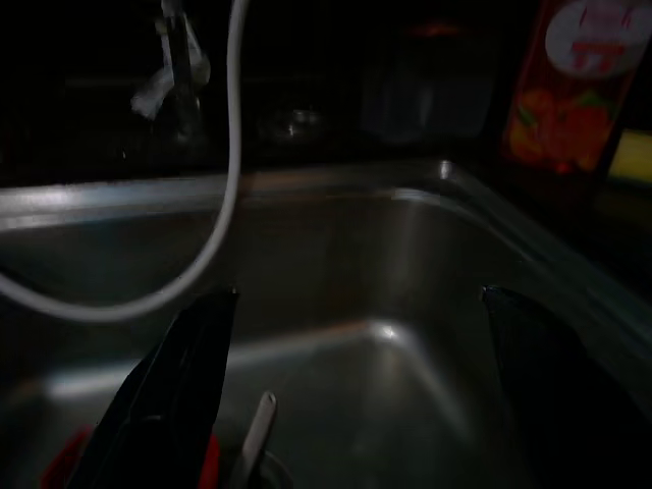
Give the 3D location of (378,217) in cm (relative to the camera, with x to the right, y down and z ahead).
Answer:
(5.2, -1.5, 41.4)

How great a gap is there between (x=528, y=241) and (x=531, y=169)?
0.095 m

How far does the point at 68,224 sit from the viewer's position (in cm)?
33.7

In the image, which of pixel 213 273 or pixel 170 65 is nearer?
pixel 170 65

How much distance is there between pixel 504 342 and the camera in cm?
9.3

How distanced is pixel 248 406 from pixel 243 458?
5.4 centimetres

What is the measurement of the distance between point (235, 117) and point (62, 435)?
1.036 ft

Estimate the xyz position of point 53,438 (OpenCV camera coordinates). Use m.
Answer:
(-0.237, 0.180, 0.357)

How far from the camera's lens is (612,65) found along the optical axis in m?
0.334

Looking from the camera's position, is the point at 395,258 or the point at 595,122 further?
the point at 395,258

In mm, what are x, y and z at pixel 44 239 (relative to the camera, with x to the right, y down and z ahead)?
(-230, 7, 336)

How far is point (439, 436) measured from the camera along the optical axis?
0.383 metres

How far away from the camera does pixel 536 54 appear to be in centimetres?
34.9

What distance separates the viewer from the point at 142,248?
365mm

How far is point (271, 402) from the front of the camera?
0.402 meters

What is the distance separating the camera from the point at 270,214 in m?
0.385

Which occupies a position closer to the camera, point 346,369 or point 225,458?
point 225,458

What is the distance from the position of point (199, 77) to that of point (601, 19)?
0.319 metres

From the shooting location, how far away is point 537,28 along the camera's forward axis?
0.343 m

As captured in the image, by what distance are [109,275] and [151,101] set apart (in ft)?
0.509

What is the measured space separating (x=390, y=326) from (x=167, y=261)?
243mm
